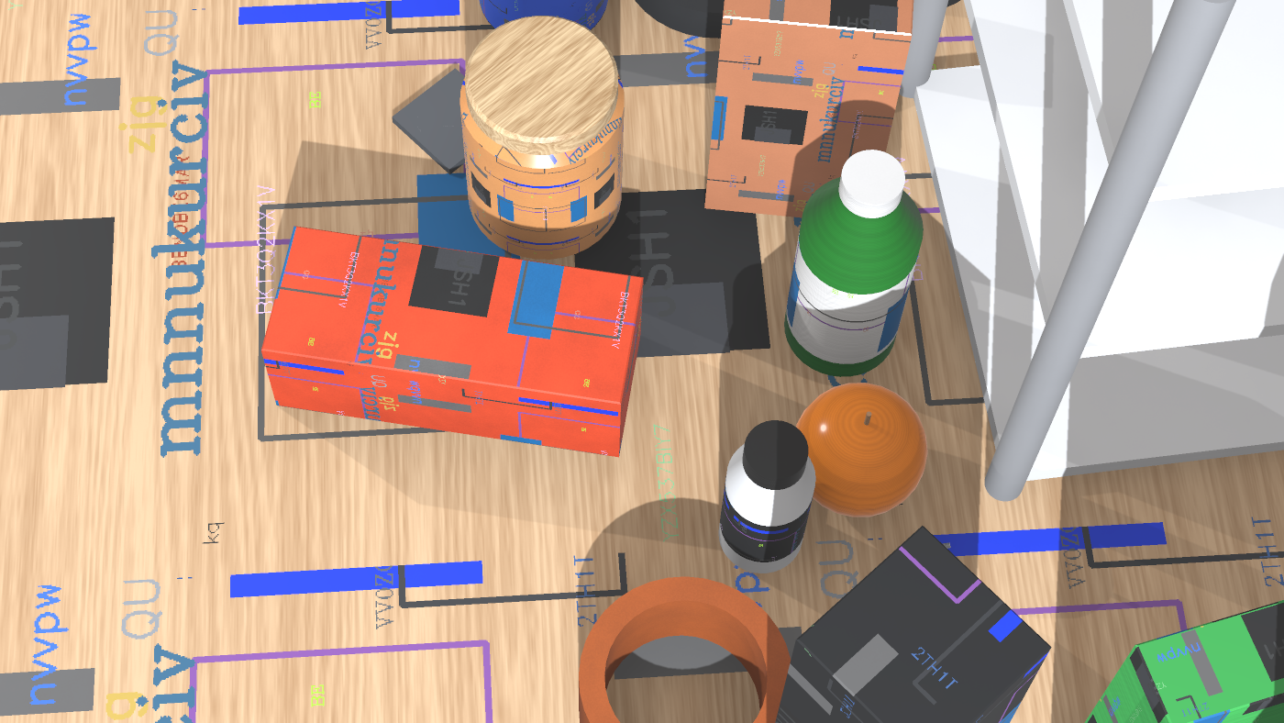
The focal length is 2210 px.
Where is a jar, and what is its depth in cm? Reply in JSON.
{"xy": [543, 137], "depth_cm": 108.6}
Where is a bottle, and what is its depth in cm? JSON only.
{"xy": [767, 498], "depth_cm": 103.9}
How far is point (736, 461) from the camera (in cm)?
105.1
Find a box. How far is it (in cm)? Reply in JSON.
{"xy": [801, 96], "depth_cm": 110.2}
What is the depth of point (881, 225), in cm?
105.3
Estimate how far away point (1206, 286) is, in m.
1.02
